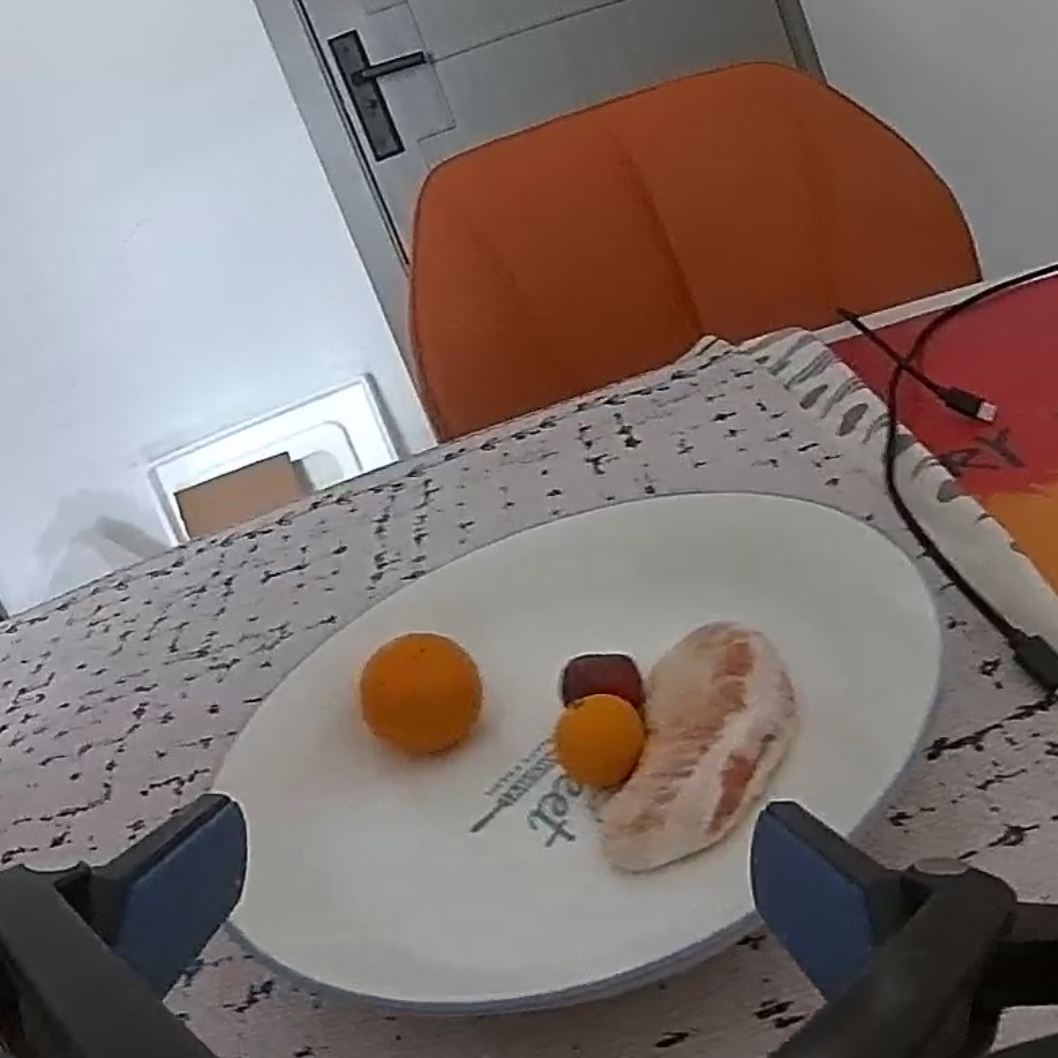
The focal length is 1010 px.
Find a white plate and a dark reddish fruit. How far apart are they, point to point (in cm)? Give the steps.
White plate: pixel (400, 884), depth: about 26.4 cm
Dark reddish fruit: pixel (588, 678), depth: about 28.5 cm
Difference across the image: about 7.6 cm
Depth difference = 28.5 - 26.4 = 2.1 cm
Total distance = sqrt(difference across the image^2 + depth difference^2) = sqrt(7.6^2 + 2.1^2) = 7.9 cm
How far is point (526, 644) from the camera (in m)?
0.333
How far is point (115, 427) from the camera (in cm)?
181.7
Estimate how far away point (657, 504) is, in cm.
33.5
